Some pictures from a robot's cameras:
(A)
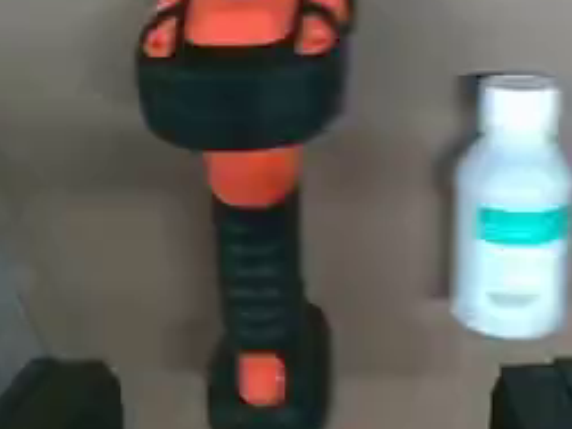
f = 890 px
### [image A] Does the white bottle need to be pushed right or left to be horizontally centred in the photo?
left

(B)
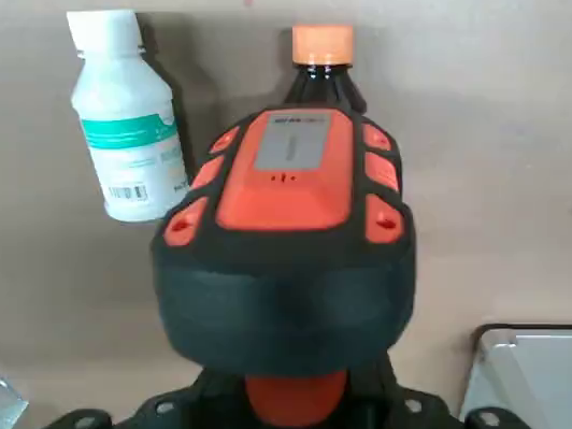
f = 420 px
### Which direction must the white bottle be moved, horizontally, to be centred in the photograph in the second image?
right

